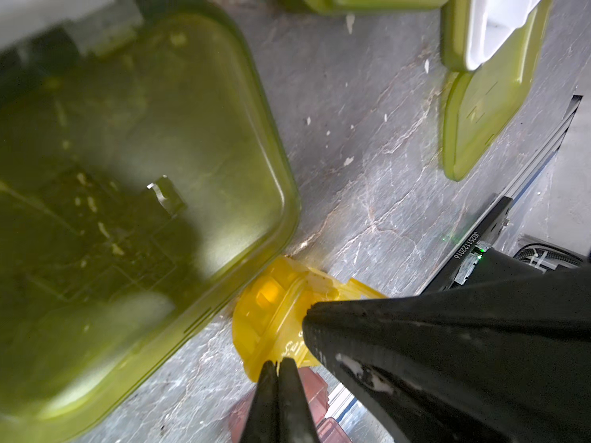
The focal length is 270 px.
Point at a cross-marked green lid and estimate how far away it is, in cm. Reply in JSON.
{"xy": [98, 202], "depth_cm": 6.2}
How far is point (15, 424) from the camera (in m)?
0.07
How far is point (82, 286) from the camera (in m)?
0.07
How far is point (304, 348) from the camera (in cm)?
10.6
